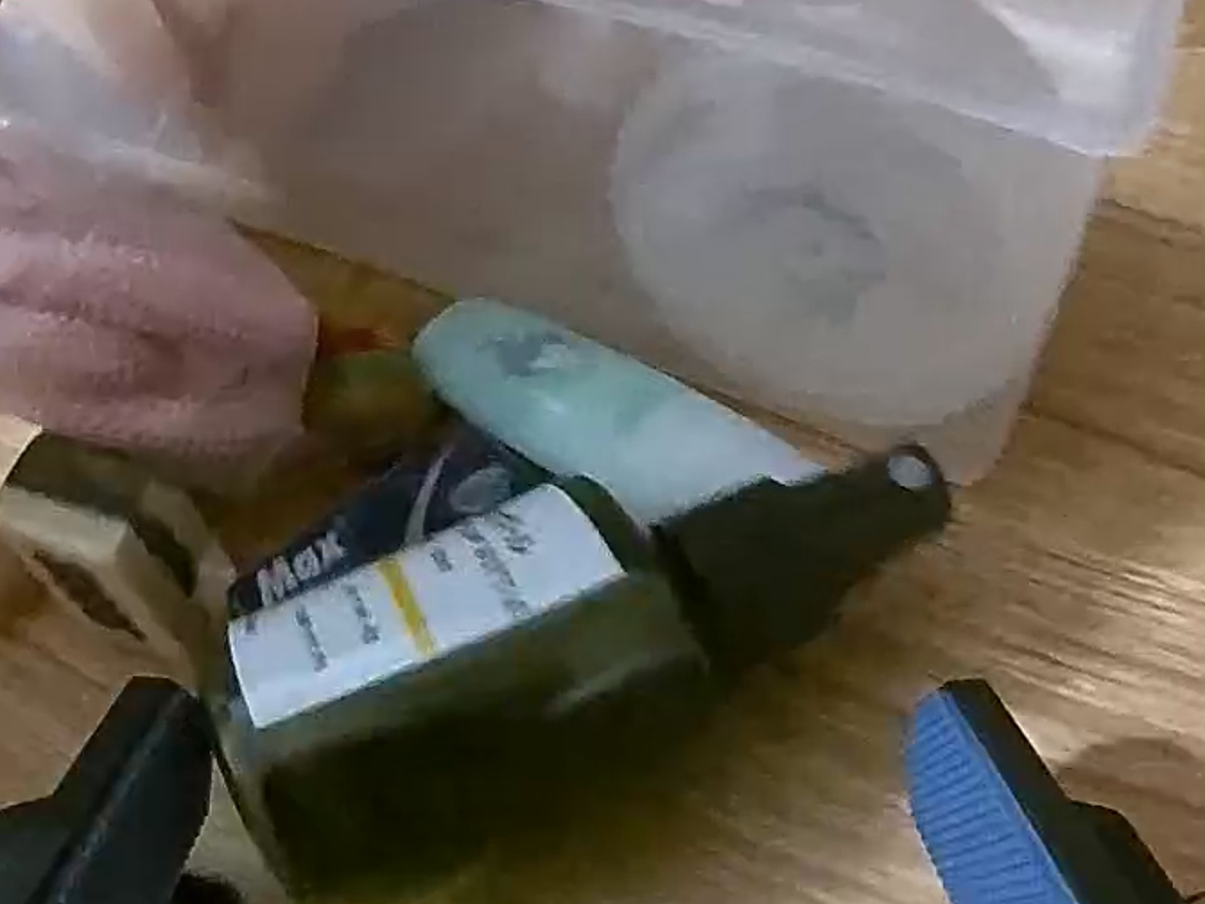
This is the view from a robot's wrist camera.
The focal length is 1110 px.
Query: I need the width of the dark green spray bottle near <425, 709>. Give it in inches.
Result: around 1.3 inches
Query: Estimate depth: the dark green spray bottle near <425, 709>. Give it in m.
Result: around 0.114 metres
